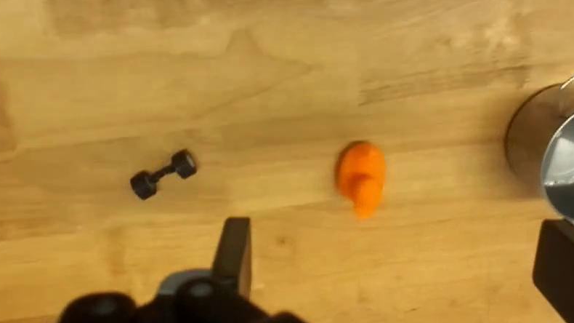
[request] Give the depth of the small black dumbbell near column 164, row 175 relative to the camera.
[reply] 43.3cm
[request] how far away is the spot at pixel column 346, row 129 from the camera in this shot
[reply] 42.7cm
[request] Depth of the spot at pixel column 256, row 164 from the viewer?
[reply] 43.3cm
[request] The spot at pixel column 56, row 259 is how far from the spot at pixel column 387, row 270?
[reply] 28.7cm
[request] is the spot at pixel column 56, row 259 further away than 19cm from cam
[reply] yes
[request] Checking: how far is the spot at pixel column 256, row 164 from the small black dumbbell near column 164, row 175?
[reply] 7.5cm
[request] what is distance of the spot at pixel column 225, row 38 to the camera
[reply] 40.1cm
